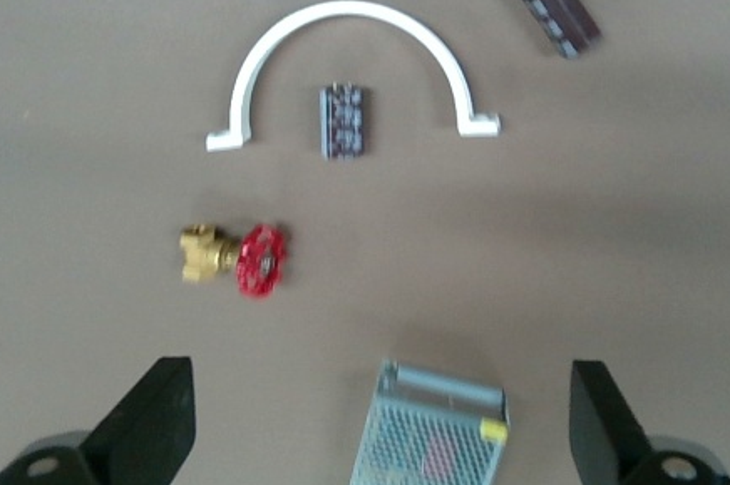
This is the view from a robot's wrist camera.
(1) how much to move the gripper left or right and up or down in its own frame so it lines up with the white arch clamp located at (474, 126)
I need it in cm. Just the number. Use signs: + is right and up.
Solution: [4.4, 5.5]
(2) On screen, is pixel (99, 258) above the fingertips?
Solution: yes
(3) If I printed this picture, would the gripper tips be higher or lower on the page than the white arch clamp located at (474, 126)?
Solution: lower
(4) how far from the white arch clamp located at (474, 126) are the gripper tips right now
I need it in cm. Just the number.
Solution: 28.0
